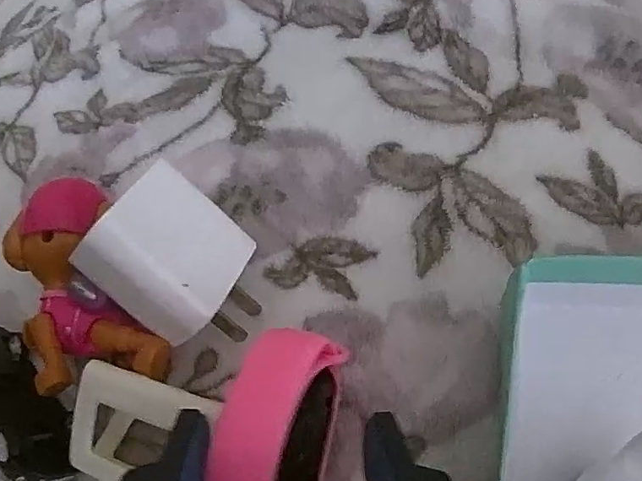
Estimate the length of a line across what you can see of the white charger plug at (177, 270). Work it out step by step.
Real size: about 4.1 cm
Edges: (135, 318), (226, 216)
Apparent size = sqrt((226 - 135)^2 + (318 - 216)^2) = 137 px
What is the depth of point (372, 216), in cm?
17.1
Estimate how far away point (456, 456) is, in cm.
13.8
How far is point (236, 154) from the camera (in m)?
0.193
